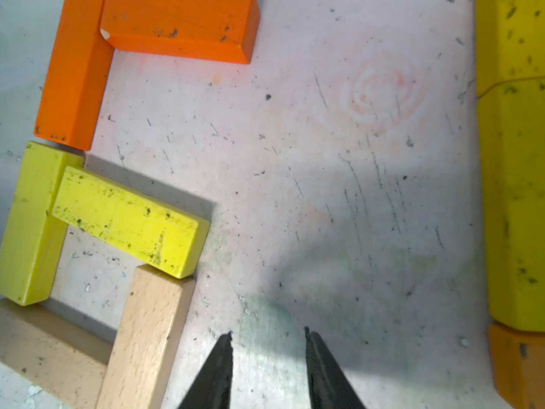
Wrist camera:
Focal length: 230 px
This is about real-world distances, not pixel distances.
> Can you estimate how far the point at (x=262, y=169) is from the point at (x=134, y=297)? Roughly is fine.
4 in
> Which of these two is further from the camera: the point at (x=105, y=157), the point at (x=134, y=297)?
the point at (x=105, y=157)
> In this picture, how far from the camera is the point at (x=395, y=197)? Roughly is fine.
4 in
> If I'm looking through this camera, how far away is the point at (x=476, y=327)? Roughly is fine.
4 in
> what depth is the point at (x=492, y=332) at
Roughly is fine.
4 in
> Guess how far the point at (x=410, y=290) is from the lens. Roughly is fine.
4 in
